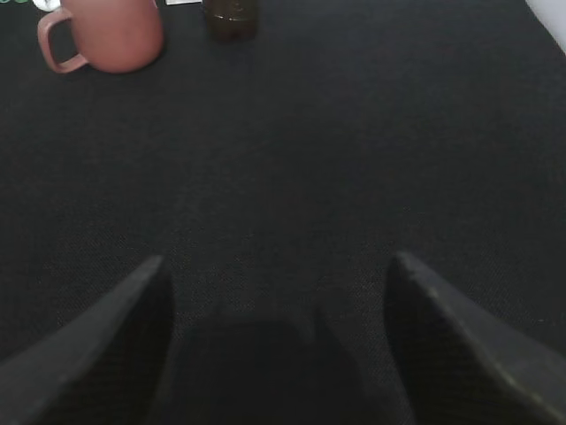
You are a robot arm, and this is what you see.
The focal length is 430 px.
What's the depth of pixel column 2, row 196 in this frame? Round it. 0.32 meters.
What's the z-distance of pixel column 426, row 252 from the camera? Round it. 0.29 meters.
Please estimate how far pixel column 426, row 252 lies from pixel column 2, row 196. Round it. 0.31 meters.
